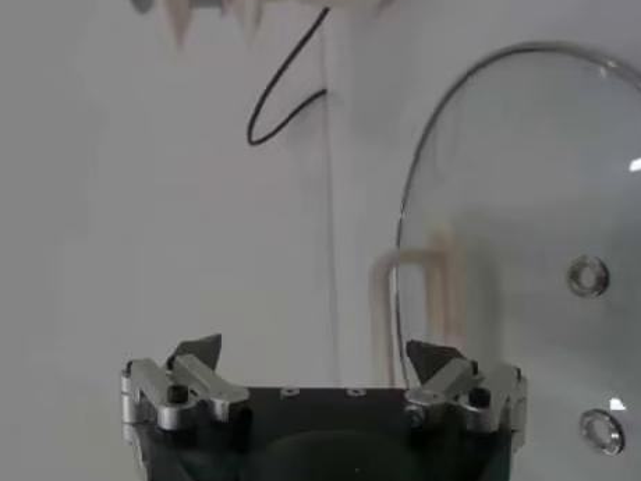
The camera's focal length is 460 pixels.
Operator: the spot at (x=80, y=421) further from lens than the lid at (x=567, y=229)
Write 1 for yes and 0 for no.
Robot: 1
